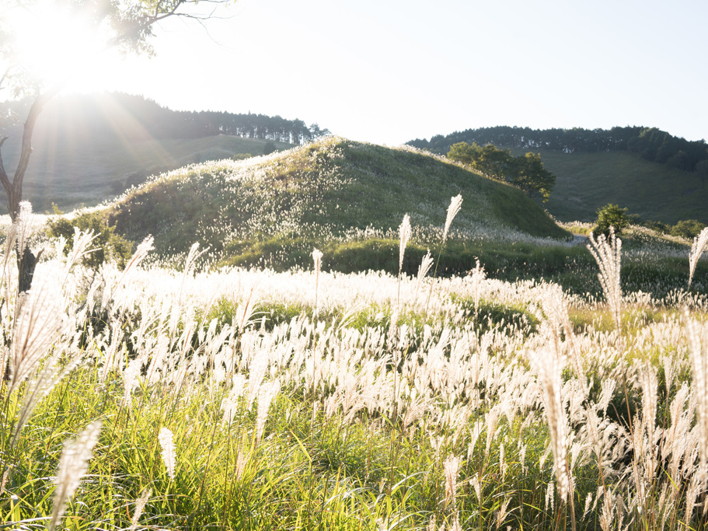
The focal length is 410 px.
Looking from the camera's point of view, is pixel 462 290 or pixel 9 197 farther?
pixel 462 290

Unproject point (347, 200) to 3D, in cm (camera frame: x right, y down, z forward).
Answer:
(-42, -379, 2356)

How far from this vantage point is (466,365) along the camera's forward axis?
336 cm

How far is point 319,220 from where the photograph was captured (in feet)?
68.3

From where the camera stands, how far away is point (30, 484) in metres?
1.98

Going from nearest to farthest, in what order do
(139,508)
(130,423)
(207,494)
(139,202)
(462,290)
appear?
(139,508)
(207,494)
(130,423)
(462,290)
(139,202)

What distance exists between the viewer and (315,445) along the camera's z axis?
2.82 meters

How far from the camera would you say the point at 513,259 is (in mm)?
17256

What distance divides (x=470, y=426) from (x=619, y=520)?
1.99m

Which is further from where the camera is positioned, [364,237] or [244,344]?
[364,237]

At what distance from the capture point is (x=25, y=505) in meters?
1.89

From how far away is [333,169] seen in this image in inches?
1065

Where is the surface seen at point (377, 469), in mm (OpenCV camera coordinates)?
(161, 1422, 2843)

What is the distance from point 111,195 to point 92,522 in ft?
195

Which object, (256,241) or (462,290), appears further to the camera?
(256,241)

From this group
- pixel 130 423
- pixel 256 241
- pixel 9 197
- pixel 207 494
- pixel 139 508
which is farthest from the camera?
pixel 256 241

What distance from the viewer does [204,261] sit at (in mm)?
15934

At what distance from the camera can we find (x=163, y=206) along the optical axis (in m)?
23.8

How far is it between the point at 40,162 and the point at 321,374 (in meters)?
89.7

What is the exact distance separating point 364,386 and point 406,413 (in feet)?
1.34

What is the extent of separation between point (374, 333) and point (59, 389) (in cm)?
230

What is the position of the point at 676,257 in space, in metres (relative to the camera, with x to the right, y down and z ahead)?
(13.25, -0.33, 16.94)

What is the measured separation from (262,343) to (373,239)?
46.4 ft
